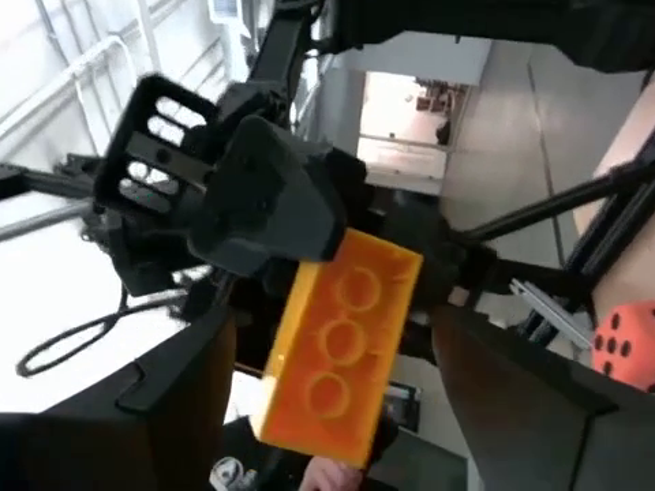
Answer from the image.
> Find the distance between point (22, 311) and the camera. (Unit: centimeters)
246.7 centimeters
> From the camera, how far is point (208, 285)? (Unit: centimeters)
22.0 centimeters
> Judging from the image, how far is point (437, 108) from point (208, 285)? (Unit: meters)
5.635 meters
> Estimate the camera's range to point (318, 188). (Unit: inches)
5.2 inches
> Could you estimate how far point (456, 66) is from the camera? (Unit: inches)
204.3 inches
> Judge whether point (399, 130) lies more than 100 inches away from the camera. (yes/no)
yes
